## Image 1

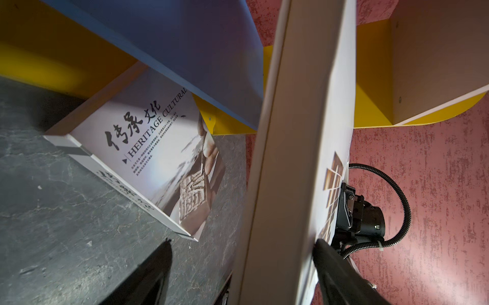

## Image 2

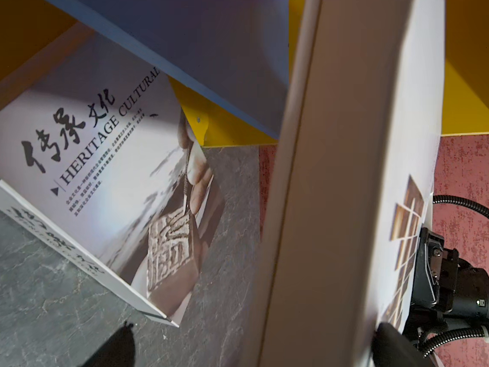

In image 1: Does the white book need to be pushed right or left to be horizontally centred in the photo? Right.
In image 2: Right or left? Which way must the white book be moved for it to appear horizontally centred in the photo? Right.
